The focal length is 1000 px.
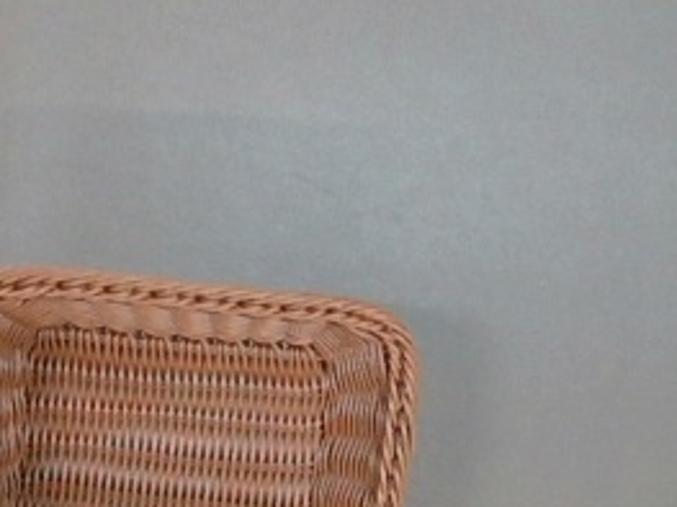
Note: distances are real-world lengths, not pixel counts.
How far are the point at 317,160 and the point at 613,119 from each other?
0.553ft

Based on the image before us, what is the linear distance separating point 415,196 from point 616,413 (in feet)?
0.561

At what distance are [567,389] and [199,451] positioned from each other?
214mm

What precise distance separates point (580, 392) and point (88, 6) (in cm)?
35.5

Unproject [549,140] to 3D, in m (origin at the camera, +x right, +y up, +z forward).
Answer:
(0.116, 0.063, 0.589)

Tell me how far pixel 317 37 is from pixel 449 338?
0.185 metres

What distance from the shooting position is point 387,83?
0.575 meters

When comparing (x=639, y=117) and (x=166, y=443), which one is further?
(x=639, y=117)

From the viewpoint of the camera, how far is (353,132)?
573mm

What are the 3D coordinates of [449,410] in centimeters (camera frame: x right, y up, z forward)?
(6.2, -9.1, 58.2)

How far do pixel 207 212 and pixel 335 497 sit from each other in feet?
0.575

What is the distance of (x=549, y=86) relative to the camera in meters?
0.588

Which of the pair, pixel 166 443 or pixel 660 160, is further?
pixel 660 160

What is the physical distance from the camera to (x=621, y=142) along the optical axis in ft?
1.951

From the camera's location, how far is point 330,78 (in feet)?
1.871

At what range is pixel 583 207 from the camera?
0.592m

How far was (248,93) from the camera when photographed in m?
0.564

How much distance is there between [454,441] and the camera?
582 millimetres

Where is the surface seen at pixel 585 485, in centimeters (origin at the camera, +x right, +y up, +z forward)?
(14.1, -13.5, 59.4)

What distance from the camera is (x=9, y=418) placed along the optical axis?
53.0 cm
